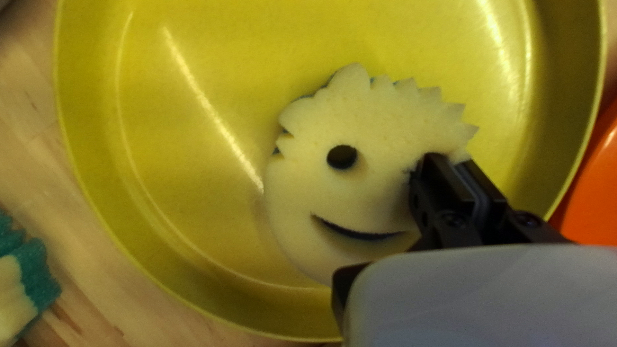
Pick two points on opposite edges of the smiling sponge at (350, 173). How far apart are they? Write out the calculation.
Physical span ~ 10.2 cm
Endpoints: (293, 263), (411, 78)
Span in pixels = sqrt((411 - 293)**2 + (263 - 78)**2) = 219 px
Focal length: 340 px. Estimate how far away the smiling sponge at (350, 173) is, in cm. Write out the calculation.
Depth = focal length * physical span / span in pixels = 340 * 10.2 / 219 = 15.8 cm
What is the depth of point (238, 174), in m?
0.19
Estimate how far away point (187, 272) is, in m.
0.20
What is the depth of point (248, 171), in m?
0.19
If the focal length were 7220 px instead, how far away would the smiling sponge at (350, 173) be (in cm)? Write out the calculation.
Depth = focal length * physical span / span in pixels = 7220 * 10.2 / 219 = 336.3 cm
